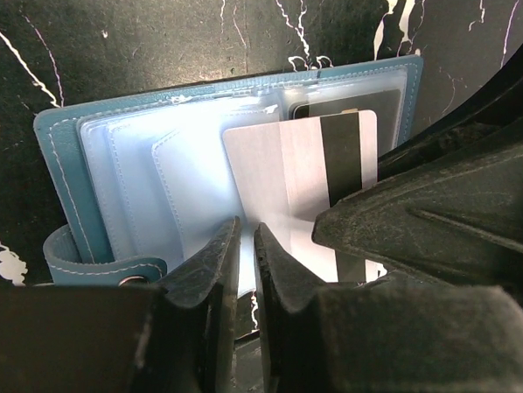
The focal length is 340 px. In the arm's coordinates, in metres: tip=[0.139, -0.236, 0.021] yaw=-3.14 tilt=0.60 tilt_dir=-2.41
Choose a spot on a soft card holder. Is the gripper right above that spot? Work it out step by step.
Soft card holder: at (59, 161)
Spot straight below the gripper: (245, 228)
Gap right in the picture ≈ -0.063 m
Gap up in the picture ≈ 0.044 m
Picture right, in the arm's axes = (cos(yaw), sin(yaw)) = (cos(-3.14), sin(-3.14)) = (-1.000, -0.002)
Picture up, in the arm's axes = (-sin(yaw), cos(yaw)) = (0.002, -1.000)
Move = gap right · picture right + gap up · picture up = -0.063 · (-1.000, -0.002) + 0.044 · (0.002, -1.000) = (0.063, -0.044) m
Target = tip + move = (0.139, -0.236) + (0.063, -0.044) = (0.202, -0.280) m
Length of the move = √(0.063² + (-0.044)²) = 0.077 m
Lined up (within 0.02 m)? 0.077 ≥ 0.02, so no
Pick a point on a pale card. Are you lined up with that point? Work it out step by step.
Pale card: at (282, 174)
Spot straight below the gripper: (245, 228)
Gap right in the picture ≈ 0.012 m
Gap up in the picture ≈ 0.027 m
Picture right, in the arm's axes = (cos(yaw), sin(yaw)) = (cos(-3.14), sin(-3.14)) = (-1.000, -0.002)
Picture up, in the arm's axes = (-sin(yaw), cos(yaw)) = (0.002, -1.000)
Move = gap right · picture right + gap up · picture up = 0.012 · (-1.000, -0.002) + 0.027 · (0.002, -1.000) = (-0.012, -0.027) m
Target = tip + move = (0.139, -0.236) + (-0.012, -0.027) = (0.127, -0.263) m
Length of the move = √((-0.012)² + (-0.027)²) = 0.030 m
Lined up (within 0.02 m)? 0.030 ≥ 0.02, so no
